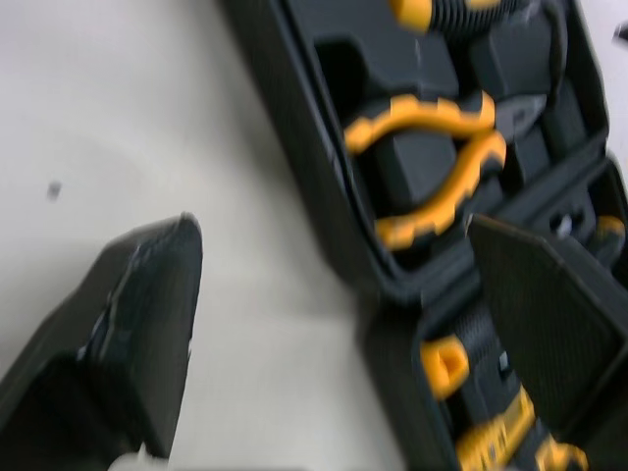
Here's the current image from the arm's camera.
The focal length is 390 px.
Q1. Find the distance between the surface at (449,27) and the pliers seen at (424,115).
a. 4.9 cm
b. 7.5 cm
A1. a.

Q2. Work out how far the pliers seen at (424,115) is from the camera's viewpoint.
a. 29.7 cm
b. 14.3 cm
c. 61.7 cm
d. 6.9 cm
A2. b.

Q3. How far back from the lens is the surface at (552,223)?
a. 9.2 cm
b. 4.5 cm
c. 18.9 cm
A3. c.

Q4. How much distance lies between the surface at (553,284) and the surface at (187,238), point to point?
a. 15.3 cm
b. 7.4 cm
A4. b.

